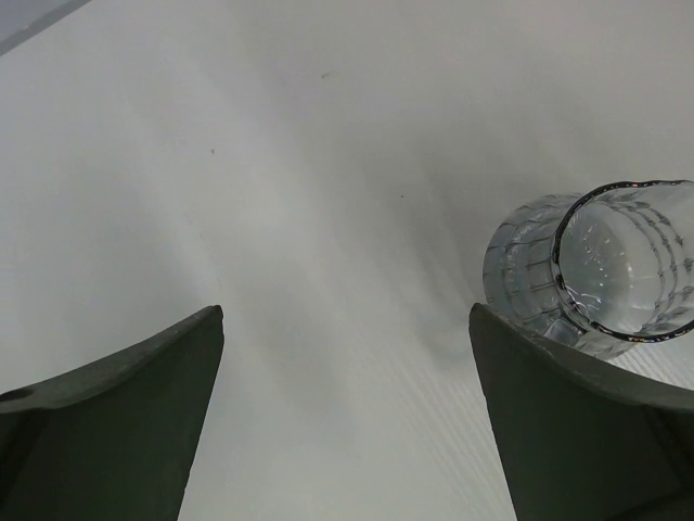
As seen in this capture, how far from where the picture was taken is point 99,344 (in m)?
0.31

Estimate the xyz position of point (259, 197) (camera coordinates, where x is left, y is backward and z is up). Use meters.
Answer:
(0.068, -0.316, 0.050)

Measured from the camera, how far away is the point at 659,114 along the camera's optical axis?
0.973 ft

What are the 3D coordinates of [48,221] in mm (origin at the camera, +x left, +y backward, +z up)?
(238, -330, 33)

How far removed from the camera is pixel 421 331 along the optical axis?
291 mm

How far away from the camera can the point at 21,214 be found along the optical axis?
0.33 meters

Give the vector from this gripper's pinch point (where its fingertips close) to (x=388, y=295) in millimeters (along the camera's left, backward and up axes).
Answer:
(-28, -147, -4)

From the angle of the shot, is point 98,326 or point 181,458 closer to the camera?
point 181,458

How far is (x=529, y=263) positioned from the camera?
0.744 feet

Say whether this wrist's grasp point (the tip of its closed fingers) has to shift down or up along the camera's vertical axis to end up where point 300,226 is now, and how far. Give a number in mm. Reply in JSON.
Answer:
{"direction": "up", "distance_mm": 45}

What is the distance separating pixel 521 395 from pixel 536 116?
0.854 feet

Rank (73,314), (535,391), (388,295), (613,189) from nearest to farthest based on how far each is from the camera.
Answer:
1. (535,391)
2. (613,189)
3. (388,295)
4. (73,314)

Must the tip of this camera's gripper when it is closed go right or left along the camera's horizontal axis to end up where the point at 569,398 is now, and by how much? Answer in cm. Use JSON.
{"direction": "right", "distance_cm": 4.5}

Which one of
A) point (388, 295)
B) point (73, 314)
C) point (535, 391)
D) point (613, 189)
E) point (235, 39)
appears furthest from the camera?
point (235, 39)

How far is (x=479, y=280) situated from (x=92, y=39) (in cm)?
36.9

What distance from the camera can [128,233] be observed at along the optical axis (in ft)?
1.06

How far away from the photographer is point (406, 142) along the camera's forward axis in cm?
31.2

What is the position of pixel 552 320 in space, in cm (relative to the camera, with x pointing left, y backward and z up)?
(-10.4, -21.7, -2.9)

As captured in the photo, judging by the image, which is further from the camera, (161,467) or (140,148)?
(140,148)

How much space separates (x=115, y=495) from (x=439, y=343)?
23.3cm

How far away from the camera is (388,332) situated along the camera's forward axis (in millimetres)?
293

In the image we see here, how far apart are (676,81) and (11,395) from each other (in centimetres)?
39.9

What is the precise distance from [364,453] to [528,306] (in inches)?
5.68

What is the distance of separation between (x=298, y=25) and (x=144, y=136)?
0.15 metres

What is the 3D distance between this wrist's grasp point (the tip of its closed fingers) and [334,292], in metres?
0.15

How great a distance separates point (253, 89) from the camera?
1.083ft

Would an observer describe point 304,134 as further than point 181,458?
Yes
